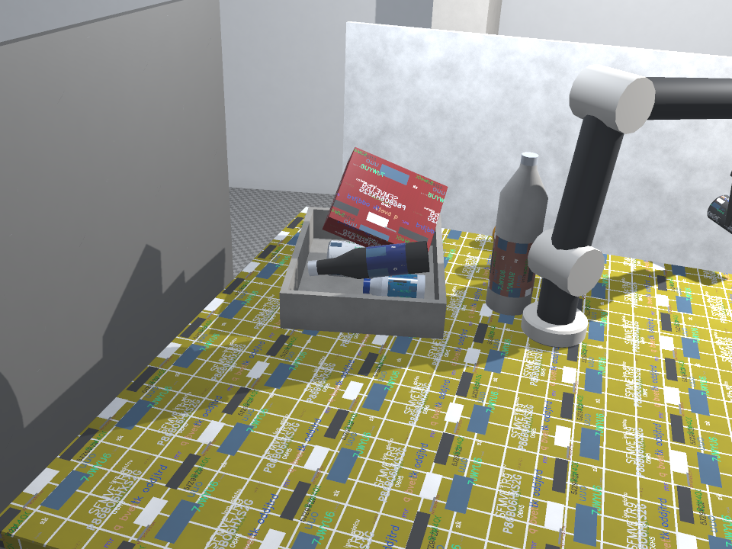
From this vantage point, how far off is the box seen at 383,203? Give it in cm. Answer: 147
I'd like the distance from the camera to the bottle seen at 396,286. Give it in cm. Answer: 142
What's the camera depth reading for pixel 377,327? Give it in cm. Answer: 135
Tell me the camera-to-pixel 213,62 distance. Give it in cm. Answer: 174
